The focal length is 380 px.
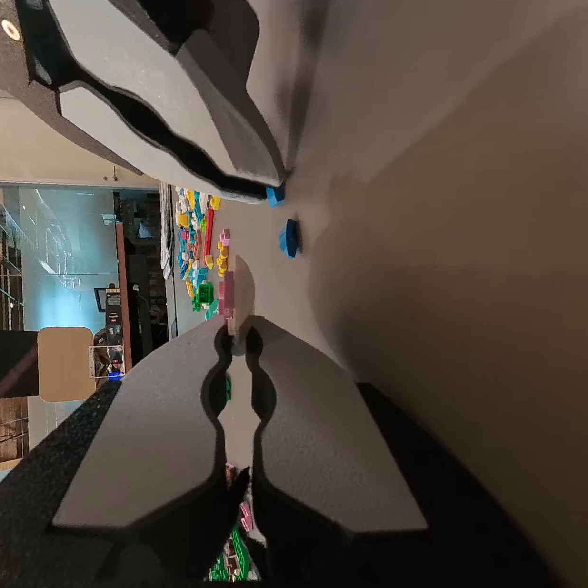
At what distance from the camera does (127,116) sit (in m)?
0.15

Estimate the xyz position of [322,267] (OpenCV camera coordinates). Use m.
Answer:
(0.008, -0.008, 0.134)

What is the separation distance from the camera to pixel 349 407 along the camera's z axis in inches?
3.48

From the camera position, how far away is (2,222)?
3617 millimetres

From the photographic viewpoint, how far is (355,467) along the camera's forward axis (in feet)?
0.24

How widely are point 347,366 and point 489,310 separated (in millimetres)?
51

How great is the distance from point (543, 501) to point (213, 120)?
0.437 ft

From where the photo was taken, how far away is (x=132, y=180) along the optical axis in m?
4.17

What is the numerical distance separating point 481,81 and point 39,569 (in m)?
0.11

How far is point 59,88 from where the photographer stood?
0.15m

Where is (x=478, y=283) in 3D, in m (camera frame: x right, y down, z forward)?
(0.033, -0.001, 0.078)

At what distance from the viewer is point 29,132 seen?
12.765ft

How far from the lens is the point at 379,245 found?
4.15 inches

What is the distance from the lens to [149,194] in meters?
4.28

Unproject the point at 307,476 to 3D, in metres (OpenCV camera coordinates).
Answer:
(0.002, 0.035, 0.069)

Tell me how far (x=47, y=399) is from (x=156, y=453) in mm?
1828
